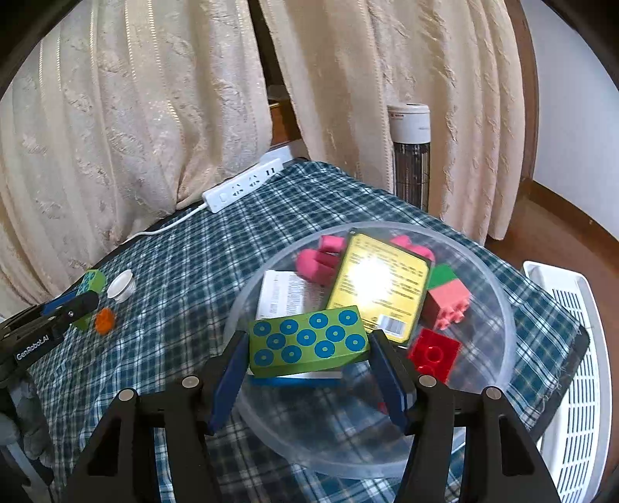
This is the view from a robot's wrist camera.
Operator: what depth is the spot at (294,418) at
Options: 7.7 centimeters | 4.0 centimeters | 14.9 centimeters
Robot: 14.9 centimeters
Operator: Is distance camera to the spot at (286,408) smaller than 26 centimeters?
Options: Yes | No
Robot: Yes
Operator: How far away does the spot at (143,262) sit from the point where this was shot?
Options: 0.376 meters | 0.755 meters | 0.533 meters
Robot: 0.376 meters
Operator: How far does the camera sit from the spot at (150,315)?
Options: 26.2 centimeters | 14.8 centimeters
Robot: 26.2 centimeters
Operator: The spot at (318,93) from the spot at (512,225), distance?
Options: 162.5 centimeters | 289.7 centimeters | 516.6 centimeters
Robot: 162.5 centimeters
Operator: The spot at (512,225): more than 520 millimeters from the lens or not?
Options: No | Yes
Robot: Yes
